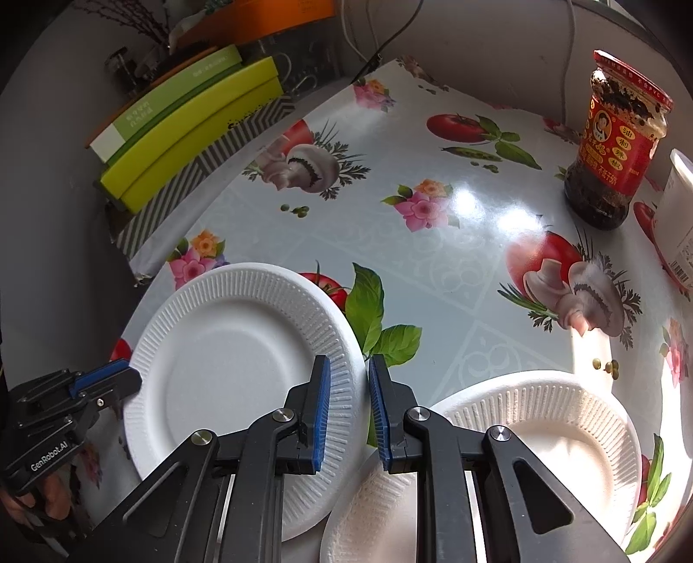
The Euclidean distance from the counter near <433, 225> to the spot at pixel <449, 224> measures 0.011 m.
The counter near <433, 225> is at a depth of 0.167 m.
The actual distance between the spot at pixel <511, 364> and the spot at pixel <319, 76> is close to 0.510 m.
